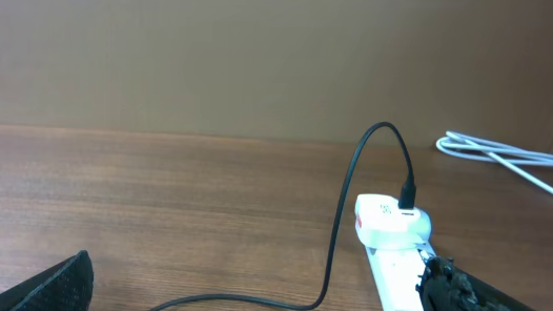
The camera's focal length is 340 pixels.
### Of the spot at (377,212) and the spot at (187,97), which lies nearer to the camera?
The spot at (377,212).

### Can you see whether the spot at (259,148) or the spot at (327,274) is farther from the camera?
The spot at (259,148).

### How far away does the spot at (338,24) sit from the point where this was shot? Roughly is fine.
0.56 meters.

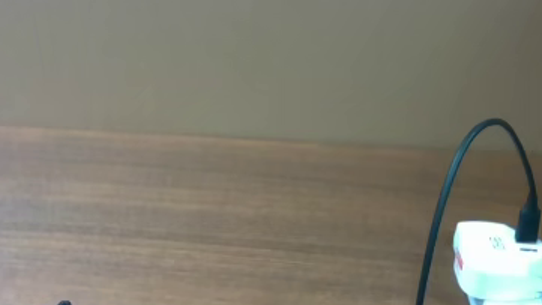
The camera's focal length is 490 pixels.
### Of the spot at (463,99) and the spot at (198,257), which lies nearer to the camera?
The spot at (198,257).

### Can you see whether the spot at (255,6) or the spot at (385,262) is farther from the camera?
The spot at (255,6).

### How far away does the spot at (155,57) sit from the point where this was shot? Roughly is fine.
0.63 meters.

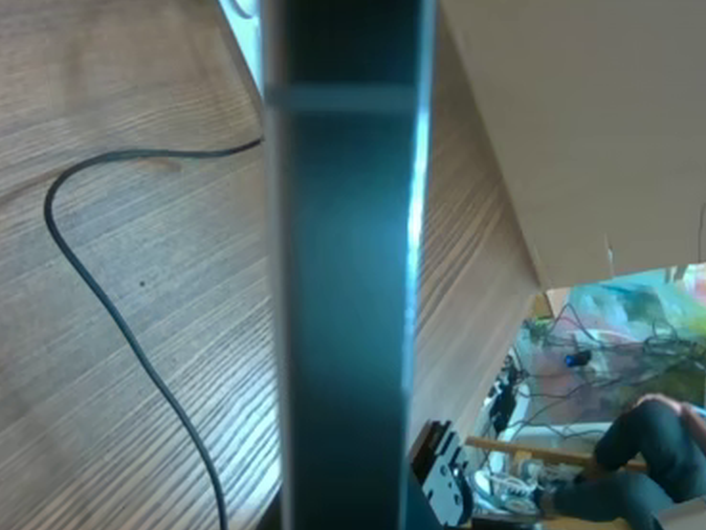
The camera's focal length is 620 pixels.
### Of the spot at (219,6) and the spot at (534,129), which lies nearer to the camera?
The spot at (219,6).

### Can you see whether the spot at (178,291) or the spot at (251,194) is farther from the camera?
The spot at (251,194).

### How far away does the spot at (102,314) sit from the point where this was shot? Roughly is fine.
0.37 meters.

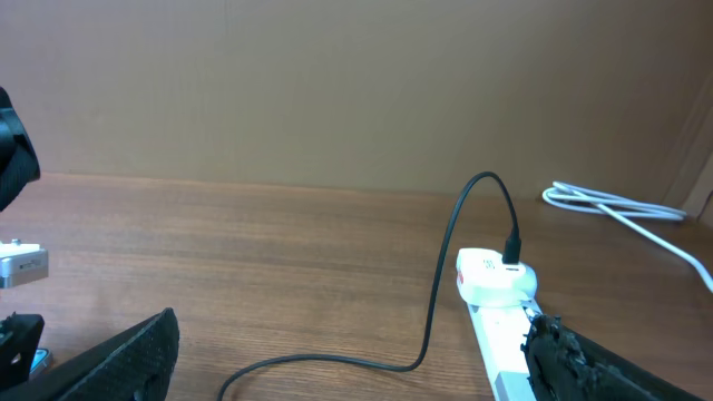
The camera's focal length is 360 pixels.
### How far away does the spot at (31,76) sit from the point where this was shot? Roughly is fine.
0.59 meters.

